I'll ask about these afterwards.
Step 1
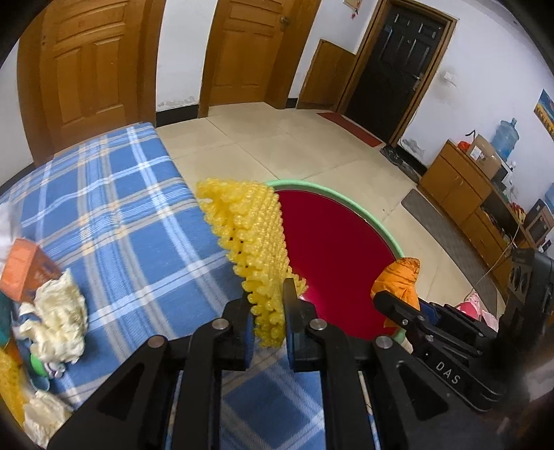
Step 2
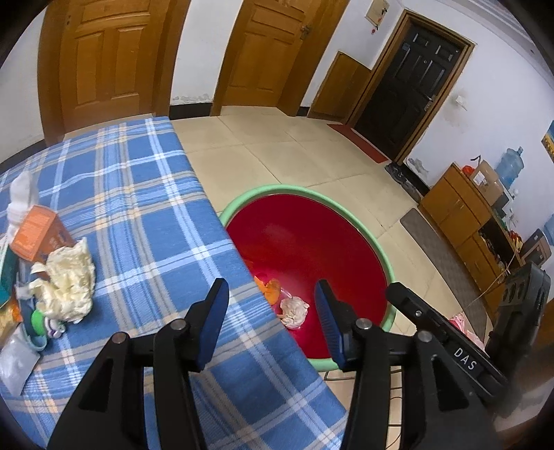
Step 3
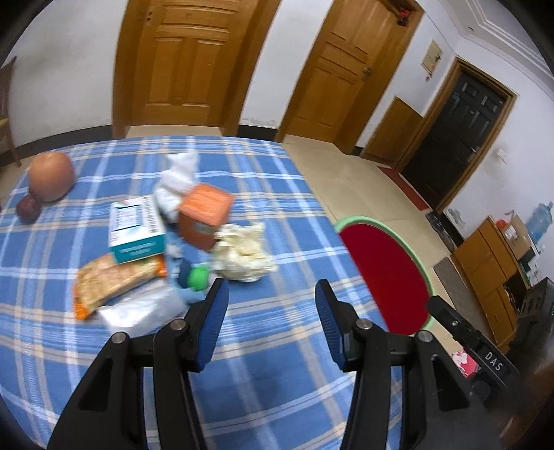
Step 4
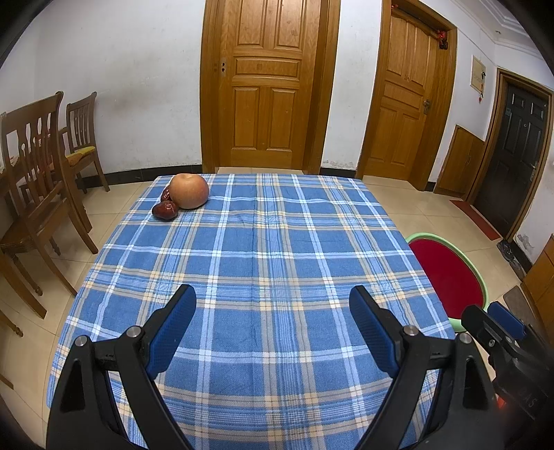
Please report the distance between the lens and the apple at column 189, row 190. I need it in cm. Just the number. 34.8
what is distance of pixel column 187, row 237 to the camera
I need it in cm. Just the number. 32.0
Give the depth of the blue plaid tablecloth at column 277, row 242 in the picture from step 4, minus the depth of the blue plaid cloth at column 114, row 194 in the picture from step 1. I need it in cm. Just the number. 15.0
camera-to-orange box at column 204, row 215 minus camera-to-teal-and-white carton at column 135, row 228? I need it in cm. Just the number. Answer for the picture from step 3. 3.3
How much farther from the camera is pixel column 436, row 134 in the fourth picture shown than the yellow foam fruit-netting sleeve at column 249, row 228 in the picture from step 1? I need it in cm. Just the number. 147.9
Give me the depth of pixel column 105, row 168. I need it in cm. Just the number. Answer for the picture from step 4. 144.8
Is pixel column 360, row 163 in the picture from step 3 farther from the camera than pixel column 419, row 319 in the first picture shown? Yes
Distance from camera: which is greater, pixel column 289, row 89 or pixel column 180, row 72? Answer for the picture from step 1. pixel column 289, row 89
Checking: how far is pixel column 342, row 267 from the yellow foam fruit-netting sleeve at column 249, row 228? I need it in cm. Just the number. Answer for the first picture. 29.6
